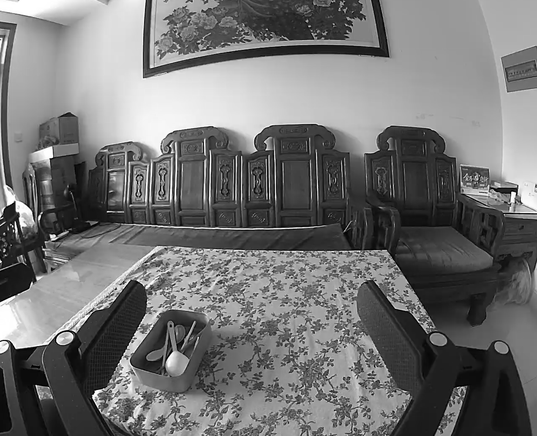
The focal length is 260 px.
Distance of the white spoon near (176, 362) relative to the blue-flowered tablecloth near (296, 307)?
0.35 metres.
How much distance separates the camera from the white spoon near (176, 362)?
0.44 metres.
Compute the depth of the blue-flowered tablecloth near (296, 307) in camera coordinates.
0.68 metres.
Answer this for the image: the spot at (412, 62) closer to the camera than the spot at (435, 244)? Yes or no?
No.
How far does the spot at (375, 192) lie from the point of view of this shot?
1.57 metres.
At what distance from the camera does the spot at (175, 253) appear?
1.04 metres.
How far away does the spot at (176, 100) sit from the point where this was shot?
1.69 metres.
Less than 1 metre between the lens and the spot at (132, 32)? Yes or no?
No.
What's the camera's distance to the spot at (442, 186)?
1.47 metres.
